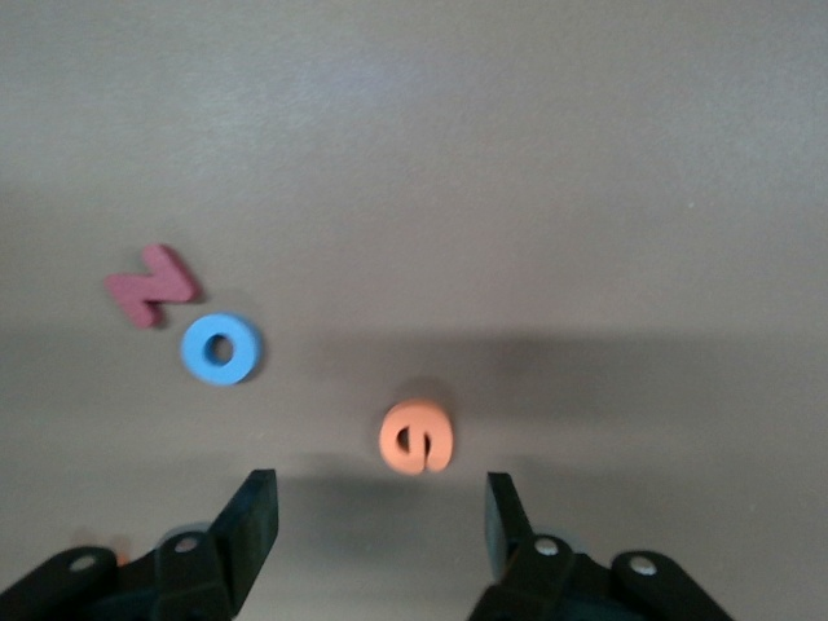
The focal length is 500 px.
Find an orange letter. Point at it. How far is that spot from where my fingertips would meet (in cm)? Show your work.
Where the fingertips would meet: pixel (384, 494), depth: about 16.4 cm
Orange letter: pixel (418, 419), depth: about 17.8 cm
Ahead = object depth - fingertip depth = 17.8 - 16.4 = 1.4 cm
Right of the fingertips: about 1.1 cm
Down from the fingertips: about -2.2 cm
Straight-line distance = sqrt(ahead^2 + right^2 + down^2) = sqrt(1.4^2 + 1.1^2 + (-2.2)^2) = 2.8 cm
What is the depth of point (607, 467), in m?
0.188
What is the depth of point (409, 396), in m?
0.184
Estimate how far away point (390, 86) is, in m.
0.168
